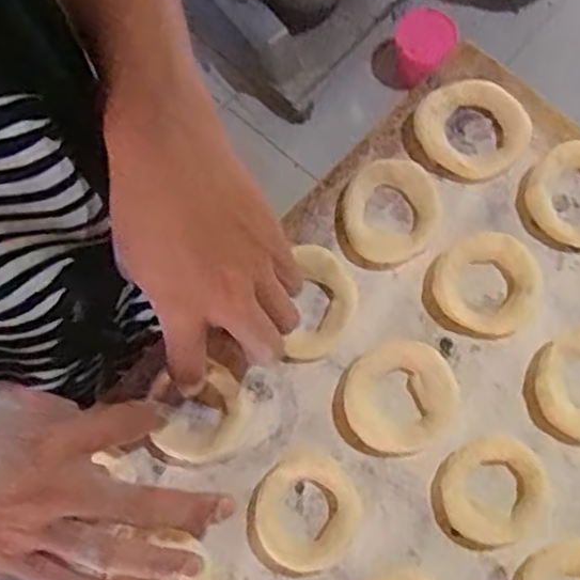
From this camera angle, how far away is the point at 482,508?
394 mm

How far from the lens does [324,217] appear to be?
0.455 meters

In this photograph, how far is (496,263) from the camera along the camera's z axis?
43.0cm

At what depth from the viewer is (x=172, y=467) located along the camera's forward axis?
431mm

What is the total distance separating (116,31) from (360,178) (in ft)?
0.556

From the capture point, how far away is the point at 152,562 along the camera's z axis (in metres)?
0.368

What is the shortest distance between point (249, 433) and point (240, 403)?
1.9 centimetres

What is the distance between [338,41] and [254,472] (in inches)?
52.06

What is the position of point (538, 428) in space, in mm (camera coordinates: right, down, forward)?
(148, 83, 404)

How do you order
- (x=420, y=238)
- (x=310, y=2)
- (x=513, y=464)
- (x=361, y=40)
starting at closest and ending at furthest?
(x=513, y=464)
(x=420, y=238)
(x=310, y=2)
(x=361, y=40)

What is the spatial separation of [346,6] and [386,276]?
123.6cm

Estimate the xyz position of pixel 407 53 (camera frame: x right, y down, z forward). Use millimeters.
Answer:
(247, -494, 1462)

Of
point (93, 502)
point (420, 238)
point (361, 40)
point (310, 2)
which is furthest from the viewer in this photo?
point (361, 40)

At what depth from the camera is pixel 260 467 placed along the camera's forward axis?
0.425 meters

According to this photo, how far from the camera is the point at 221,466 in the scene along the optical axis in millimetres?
427

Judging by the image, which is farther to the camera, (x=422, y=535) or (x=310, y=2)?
(x=310, y=2)

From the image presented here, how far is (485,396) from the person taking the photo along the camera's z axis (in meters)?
0.414

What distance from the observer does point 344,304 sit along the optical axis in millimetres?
435

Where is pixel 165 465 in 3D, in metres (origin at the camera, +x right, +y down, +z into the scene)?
(-0.074, 0.105, 0.431)

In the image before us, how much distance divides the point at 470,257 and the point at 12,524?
0.290 m

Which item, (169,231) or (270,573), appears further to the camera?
(270,573)

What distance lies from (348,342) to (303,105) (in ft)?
3.653

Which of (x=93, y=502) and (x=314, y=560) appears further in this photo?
(x=314, y=560)
